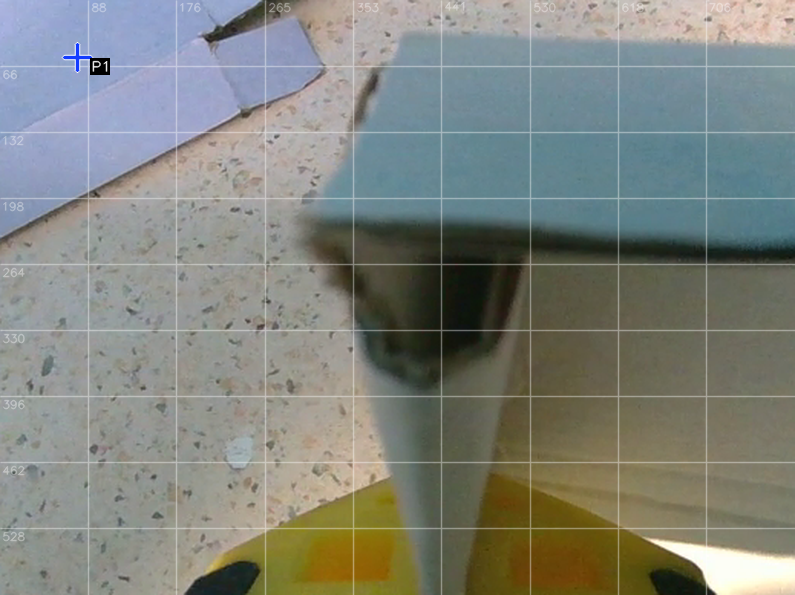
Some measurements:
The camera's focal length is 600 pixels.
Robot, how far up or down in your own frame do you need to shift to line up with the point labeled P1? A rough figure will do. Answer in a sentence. In the wrist view, the vertical jog that puts the tool tip in line with the point labeled P1 is 2 inches up.
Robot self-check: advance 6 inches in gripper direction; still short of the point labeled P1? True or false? False
